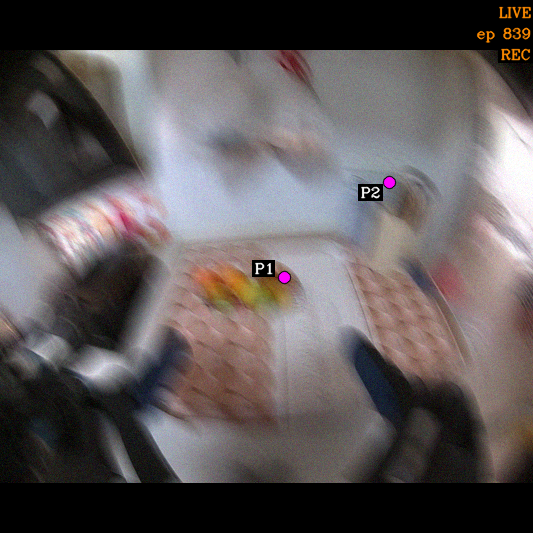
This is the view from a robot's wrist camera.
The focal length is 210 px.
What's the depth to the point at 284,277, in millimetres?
551
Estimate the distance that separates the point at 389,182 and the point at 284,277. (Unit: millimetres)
524
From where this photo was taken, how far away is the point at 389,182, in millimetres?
584
